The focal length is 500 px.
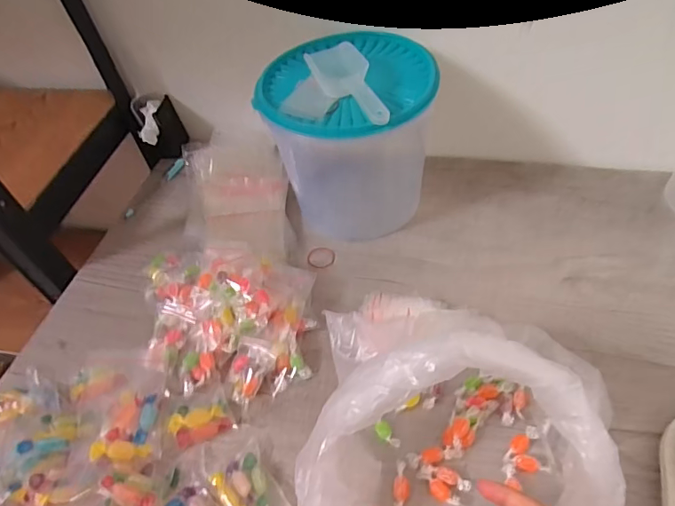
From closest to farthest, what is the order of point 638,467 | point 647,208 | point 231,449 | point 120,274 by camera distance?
point 638,467 → point 231,449 → point 647,208 → point 120,274

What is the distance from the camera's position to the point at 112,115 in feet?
2.543

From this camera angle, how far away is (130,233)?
0.732 meters

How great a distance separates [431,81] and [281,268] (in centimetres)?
28.2

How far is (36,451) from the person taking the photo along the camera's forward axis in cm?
49.4

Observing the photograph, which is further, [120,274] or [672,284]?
[120,274]

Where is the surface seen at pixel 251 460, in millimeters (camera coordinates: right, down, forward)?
(-82, 198, 479)

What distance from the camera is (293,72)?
61.2 centimetres

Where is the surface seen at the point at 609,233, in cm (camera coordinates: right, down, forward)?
(34.4, -2.4, 61.0)

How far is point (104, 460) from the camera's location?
475 millimetres

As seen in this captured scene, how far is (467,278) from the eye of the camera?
603mm

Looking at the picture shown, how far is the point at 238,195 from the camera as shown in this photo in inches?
27.04

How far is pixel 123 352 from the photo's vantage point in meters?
0.577

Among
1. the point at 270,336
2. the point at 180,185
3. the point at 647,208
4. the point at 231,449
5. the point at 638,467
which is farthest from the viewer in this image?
the point at 180,185

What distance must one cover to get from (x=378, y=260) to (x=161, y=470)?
1.111ft

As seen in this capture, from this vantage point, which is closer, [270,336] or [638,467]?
[638,467]

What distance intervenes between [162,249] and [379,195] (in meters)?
0.303

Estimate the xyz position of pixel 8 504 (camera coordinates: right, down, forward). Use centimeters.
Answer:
(-28.9, 22.2, 45.1)

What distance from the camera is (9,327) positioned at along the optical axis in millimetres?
1084

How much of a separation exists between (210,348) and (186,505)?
0.512ft

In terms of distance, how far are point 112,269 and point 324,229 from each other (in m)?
0.293

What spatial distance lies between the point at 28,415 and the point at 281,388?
26.2 cm
